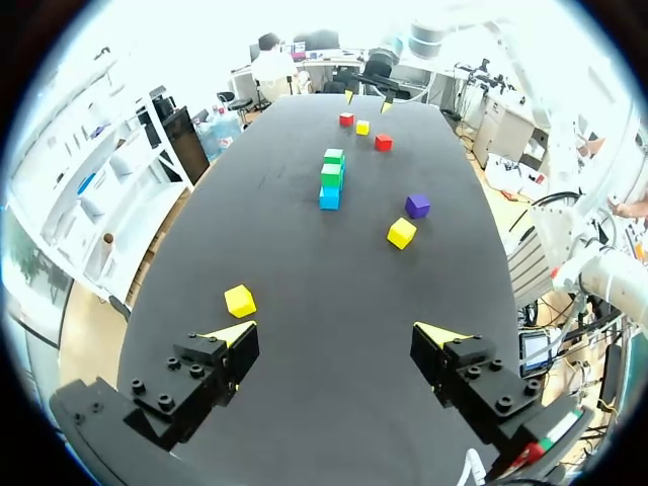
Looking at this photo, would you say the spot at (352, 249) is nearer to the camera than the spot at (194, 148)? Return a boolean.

true

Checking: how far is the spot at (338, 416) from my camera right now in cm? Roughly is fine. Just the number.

20

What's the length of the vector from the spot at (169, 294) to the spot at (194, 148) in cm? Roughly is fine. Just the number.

188

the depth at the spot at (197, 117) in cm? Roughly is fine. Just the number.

167

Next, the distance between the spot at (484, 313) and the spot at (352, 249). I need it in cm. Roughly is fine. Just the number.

23

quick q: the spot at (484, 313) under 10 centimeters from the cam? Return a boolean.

false

